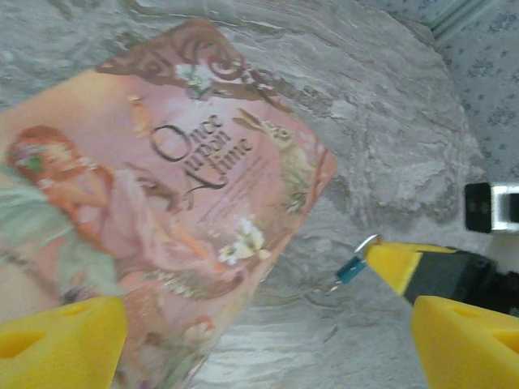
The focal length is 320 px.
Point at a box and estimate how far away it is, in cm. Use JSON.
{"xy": [163, 178], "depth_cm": 20.7}
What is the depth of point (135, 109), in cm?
21.2
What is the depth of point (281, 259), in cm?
32.8
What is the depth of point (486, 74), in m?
0.655
